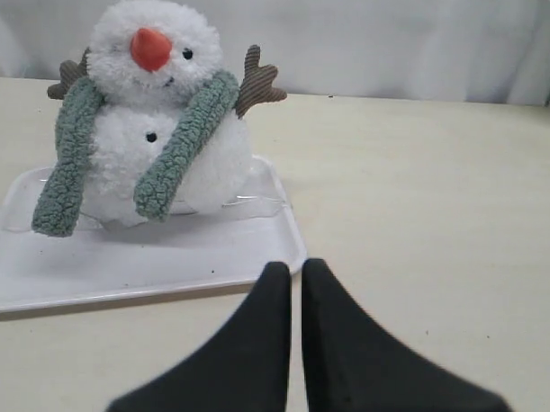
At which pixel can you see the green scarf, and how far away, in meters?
(182, 153), 0.327 meters

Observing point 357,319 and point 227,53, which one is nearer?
point 357,319

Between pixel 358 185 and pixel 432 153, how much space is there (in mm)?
143

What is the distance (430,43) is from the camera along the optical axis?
0.677 meters

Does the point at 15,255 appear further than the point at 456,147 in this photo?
No

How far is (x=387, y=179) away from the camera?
0.518 m

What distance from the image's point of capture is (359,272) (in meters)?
0.390

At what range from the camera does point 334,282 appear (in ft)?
0.334

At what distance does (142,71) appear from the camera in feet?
1.113

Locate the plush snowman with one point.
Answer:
[164, 117]

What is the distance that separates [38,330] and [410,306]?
278mm

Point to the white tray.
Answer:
(155, 262)

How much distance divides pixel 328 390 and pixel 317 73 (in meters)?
0.675

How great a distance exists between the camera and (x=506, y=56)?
693 millimetres

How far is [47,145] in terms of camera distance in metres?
0.517

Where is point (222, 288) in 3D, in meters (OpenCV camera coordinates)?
(-0.042, 0.067, 0.364)

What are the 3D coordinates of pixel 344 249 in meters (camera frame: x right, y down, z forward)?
(0.064, 0.040, 0.412)

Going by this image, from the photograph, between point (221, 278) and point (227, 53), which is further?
point (227, 53)

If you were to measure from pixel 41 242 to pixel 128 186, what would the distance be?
100mm

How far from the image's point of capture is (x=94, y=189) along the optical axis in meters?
0.365
